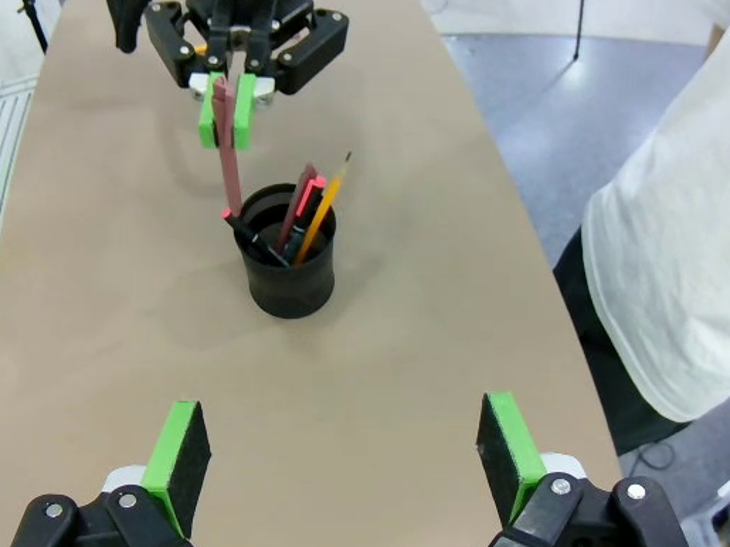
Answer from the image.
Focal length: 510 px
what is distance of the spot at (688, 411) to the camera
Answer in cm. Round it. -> 56 cm
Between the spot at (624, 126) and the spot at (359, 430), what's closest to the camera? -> The spot at (359, 430)
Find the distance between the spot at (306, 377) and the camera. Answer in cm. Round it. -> 45 cm
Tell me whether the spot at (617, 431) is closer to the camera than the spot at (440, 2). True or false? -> True
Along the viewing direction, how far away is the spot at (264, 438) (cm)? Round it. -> 42 cm
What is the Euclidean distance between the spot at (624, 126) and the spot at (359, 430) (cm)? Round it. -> 211 cm
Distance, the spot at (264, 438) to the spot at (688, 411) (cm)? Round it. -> 53 cm
